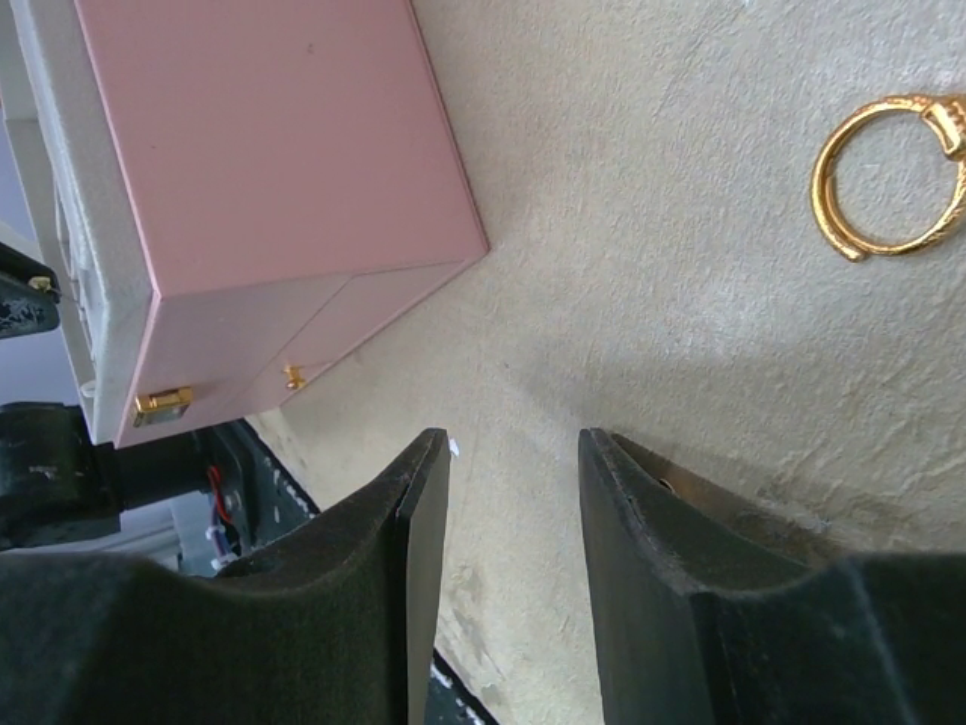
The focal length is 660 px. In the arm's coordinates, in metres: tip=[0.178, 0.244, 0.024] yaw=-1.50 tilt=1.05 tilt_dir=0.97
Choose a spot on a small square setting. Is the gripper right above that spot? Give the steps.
Small square setting: pixel (965, 124)
Spot straight below the gripper: (568, 423)
Offset right in the image ≈ 0.077 m
Offset up in the image ≈ 0.066 m
Image right, in the arm's axes = (cos(yaw), sin(yaw)) = (cos(-1.50), sin(-1.50)) = (0.071, -0.997)
Image up, in the arm's axes = (-sin(yaw), cos(yaw)) = (0.997, 0.071)
Move = offset right × image right + offset up × image up = 0.077 × (0.071, -0.997) + 0.066 × (0.997, 0.071) = (0.071, -0.072) m
New position = tip + move = (0.178, 0.244) + (0.071, -0.072) = (0.249, 0.172) m
Distance to move = √(0.071² + (-0.072)²) = 0.101 m
Lined up (within 0.02 m)? 0.101 ≥ 0.02, so no
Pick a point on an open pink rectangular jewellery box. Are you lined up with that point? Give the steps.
Open pink rectangular jewellery box: pixel (258, 151)
Spot straight below the gripper: (568, 423)
Offset right in the image ≈ -0.040 m
Offset up in the image ≈ 0.063 m
Image right, in the arm's axes = (cos(yaw), sin(yaw)) = (cos(-1.50), sin(-1.50)) = (0.071, -0.997)
Image up, in the arm's axes = (-sin(yaw), cos(yaw)) = (0.997, 0.071)
Move = offset right × image right + offset up × image up = -0.040 × (0.071, -0.997) + 0.063 × (0.997, 0.071) = (0.060, 0.044) m
New position = tip + move = (0.178, 0.244) + (0.060, 0.044) = (0.238, 0.288) m
Distance to move = √(0.060² + 0.044²) = 0.074 m
Lined up (within 0.02 m)? 0.074 ≥ 0.02, so no
